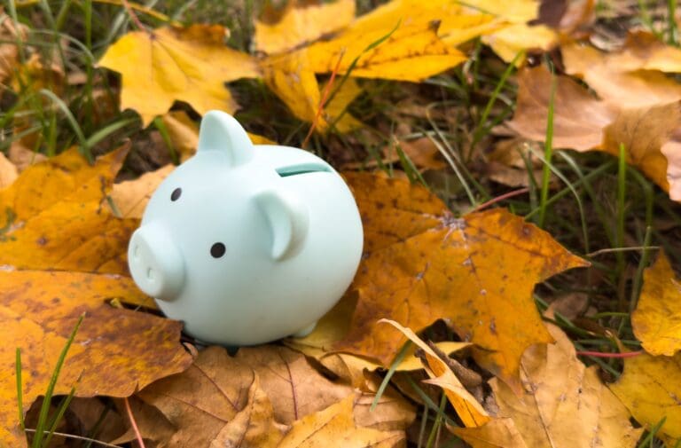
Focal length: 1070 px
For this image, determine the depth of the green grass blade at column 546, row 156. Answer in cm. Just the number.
49.9
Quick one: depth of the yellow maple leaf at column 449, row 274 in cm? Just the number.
45.6
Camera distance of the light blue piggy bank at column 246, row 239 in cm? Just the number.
40.9
